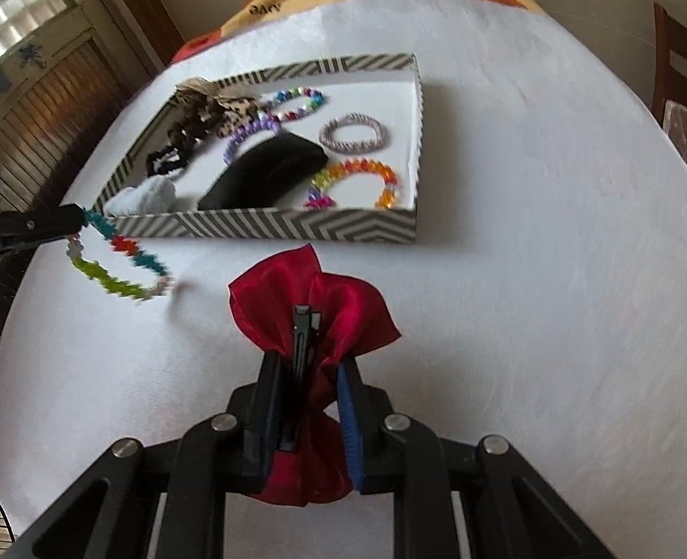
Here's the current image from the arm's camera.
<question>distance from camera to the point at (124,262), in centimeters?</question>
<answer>26.6 cm</answer>
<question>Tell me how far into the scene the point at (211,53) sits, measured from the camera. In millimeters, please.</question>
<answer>391 mm</answer>
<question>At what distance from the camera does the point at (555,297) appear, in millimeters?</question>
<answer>178 mm</answer>
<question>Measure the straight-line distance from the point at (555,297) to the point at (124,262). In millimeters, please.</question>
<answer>362 mm</answer>
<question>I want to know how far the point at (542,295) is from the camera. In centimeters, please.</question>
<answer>18.1 cm</answer>
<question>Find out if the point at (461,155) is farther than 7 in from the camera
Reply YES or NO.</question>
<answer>YES</answer>
